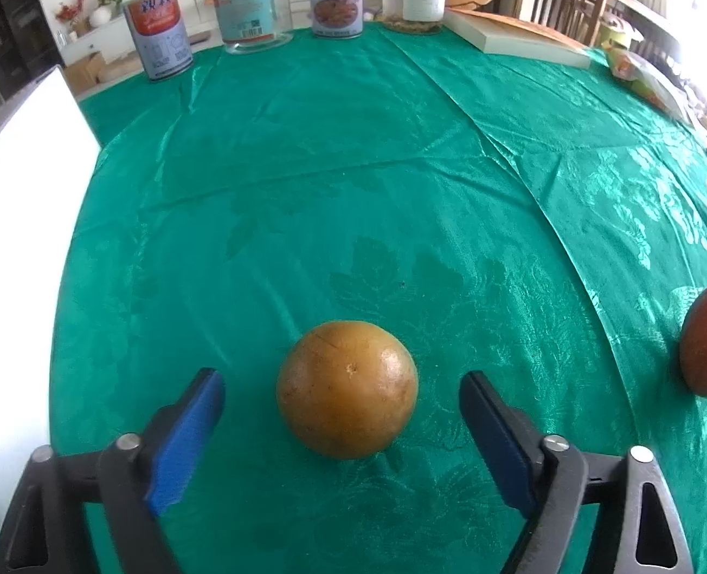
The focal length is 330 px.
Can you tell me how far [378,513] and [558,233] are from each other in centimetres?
17.6

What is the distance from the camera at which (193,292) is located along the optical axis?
155 mm

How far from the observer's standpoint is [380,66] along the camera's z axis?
273 mm

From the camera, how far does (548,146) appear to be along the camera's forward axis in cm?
21.6

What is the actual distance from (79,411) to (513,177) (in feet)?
0.95

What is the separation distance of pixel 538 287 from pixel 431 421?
0.291 ft

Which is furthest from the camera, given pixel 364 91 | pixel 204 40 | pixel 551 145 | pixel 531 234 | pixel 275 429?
pixel 204 40

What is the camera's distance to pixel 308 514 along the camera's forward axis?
10.7cm

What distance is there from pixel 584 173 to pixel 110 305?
1.093 feet

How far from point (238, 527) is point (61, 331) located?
15.1cm

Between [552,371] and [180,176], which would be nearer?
[552,371]

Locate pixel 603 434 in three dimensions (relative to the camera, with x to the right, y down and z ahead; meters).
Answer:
(0.121, 0.071, 0.116)

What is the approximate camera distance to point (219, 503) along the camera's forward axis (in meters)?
0.11

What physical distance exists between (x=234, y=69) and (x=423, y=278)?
30.2 centimetres

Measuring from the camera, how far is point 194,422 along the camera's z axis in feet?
0.28

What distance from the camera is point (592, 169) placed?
206 mm

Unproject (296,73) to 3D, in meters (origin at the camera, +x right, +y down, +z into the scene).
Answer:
(-0.053, -0.204, 0.270)

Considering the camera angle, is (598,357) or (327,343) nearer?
(327,343)

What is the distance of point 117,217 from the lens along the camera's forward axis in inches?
7.16

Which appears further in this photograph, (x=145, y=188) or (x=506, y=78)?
(x=506, y=78)

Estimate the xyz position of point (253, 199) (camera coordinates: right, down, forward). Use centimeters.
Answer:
(-5.8, -5.1, 18.4)

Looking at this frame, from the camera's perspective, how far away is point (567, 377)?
132 millimetres

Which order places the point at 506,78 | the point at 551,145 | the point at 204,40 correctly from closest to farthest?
the point at 551,145
the point at 506,78
the point at 204,40
